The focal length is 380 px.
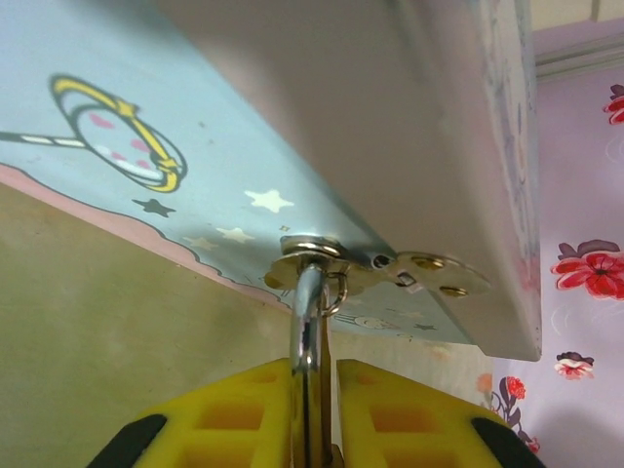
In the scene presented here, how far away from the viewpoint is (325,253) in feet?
0.216

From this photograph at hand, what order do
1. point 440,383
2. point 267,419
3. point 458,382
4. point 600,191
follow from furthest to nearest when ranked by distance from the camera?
point 600,191
point 458,382
point 440,383
point 267,419

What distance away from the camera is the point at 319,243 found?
6.6 cm

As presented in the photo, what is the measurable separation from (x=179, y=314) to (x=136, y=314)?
12 mm

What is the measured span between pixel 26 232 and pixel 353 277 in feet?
0.197

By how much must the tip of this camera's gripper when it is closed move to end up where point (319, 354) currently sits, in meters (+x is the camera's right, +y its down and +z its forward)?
(0.000, -0.008, -0.026)

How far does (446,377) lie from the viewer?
12.03 inches

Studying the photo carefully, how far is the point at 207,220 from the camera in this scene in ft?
0.223

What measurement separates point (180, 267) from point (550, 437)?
1.997 ft

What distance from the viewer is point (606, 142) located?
0.592 m

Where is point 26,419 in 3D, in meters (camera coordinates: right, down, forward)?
(-0.050, 0.033, 0.067)

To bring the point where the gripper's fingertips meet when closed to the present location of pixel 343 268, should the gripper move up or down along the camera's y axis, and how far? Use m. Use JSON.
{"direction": "up", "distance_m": 0.023}

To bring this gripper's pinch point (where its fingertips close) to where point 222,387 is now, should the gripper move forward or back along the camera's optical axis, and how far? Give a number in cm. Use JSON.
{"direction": "back", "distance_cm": 2.1}

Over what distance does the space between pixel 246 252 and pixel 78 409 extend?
44 millimetres

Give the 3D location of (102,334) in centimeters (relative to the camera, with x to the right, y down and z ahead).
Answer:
(-4.3, 2.1, 7.8)

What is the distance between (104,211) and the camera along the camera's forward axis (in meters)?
0.071

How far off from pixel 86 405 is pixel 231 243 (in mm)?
43

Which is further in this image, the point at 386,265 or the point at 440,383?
the point at 440,383

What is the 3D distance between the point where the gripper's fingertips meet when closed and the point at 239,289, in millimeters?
30

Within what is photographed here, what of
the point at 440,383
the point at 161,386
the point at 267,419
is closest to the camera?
the point at 267,419

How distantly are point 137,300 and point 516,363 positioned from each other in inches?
23.96

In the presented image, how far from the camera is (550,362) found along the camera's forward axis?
21.21 inches

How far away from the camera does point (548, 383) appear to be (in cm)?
53.2

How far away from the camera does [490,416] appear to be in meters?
0.063

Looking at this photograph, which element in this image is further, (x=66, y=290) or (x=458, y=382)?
(x=458, y=382)

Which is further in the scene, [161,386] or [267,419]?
[161,386]

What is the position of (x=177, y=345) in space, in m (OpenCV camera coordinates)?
(-0.033, 0.027, 0.094)
